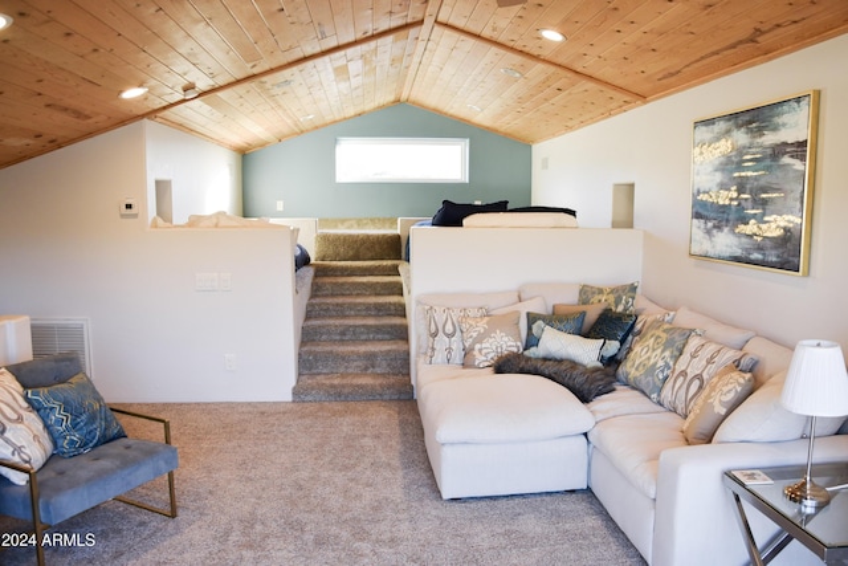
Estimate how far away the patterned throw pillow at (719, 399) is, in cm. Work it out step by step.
Opposite edges: (748, 372), (688, 444)
True size: about 39.4 cm
Apparent size = sqrt((748 - 688)^2 + (444 - 372)^2) = 94 px
Focal length: about 630 px
Depth = focal length * true size / apparent size = 630 * 39.4 / 94 = 264.1 cm
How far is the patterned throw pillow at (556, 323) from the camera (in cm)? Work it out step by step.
Opposite edges: (526, 331), (582, 330)
True size: about 35.4 cm
Apparent size = sqrt((582 - 526)^2 + (331 - 330)^2) = 56 px
Depth = focal length * true size / apparent size = 630 * 35.4 / 56 = 398.2 cm
